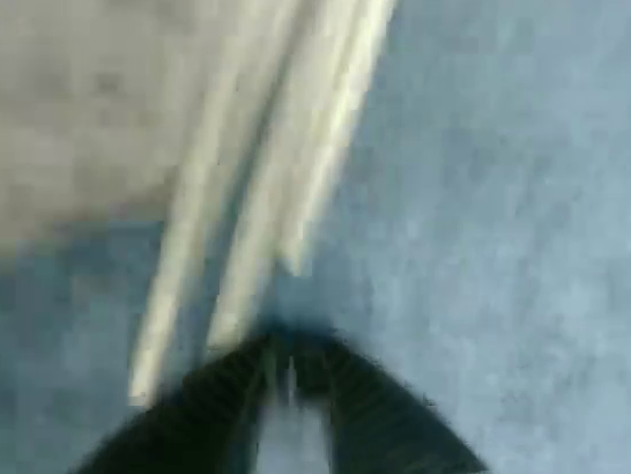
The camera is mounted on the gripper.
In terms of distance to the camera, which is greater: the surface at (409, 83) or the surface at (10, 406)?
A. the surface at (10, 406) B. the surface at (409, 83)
A. the surface at (10, 406)
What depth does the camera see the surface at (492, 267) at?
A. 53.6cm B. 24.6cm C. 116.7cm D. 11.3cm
D. 11.3cm
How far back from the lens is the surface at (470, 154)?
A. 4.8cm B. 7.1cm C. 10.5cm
C. 10.5cm
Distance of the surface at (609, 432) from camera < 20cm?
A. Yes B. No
A. Yes
